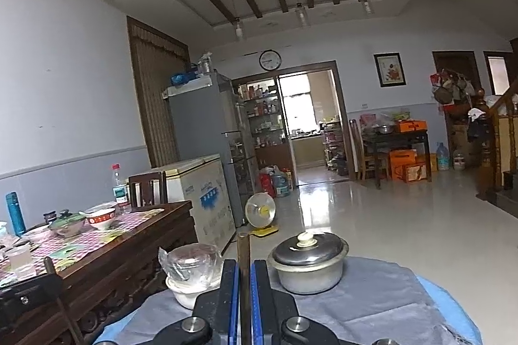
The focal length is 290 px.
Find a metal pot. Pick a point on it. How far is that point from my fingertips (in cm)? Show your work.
Where the fingertips would meet: at (243, 271), depth ~ 12.9 cm
Metal pot: at (307, 262), depth ~ 69.2 cm
Ahead = object depth - fingertip depth = 69.2 - 12.9 = 56.3 cm
Right of the fingertips ~ 16.4 cm
Down from the fingertips ~ 13.9 cm
Distance = sqrt(ahead**2 + right**2 + down**2) = sqrt(56.3**2 + 16.4**2 + 13.9**2) = 60.3 cm
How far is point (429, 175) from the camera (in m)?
3.613
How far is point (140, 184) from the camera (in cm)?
176.1
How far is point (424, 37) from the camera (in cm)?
374.0
